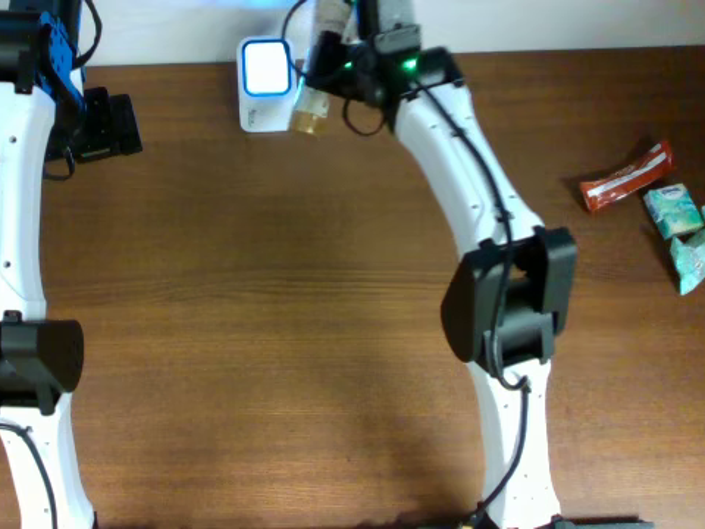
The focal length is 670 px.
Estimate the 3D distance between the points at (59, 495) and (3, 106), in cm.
35.7
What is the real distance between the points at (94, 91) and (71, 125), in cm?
7.6
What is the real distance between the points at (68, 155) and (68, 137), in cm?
3.3
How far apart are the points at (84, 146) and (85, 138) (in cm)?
0.8
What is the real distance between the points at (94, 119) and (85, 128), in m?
0.025
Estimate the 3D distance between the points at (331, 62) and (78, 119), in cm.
32.5
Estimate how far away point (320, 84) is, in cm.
81.0
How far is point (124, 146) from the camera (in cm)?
69.8
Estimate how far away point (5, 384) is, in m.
0.553
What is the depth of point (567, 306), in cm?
58.0
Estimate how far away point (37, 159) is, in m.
0.525
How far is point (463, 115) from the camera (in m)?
0.624
